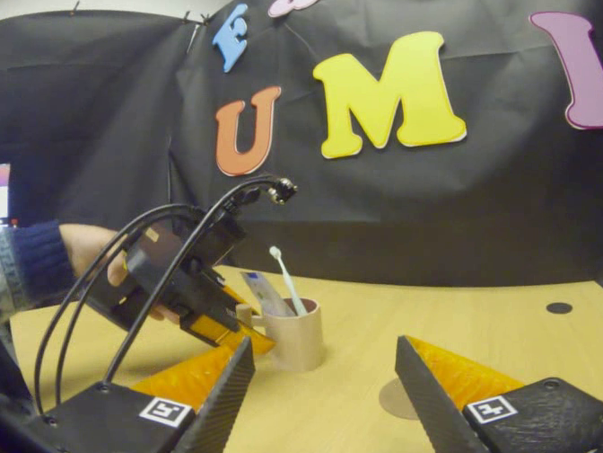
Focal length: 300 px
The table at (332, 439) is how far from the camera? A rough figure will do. 21 cm
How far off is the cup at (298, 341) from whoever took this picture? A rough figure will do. 35 cm
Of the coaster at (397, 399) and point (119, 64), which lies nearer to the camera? the coaster at (397, 399)
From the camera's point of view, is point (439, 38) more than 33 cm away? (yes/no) yes
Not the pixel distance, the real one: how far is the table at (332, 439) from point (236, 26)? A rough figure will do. 134 cm
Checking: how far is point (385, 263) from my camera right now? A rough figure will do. 67 cm
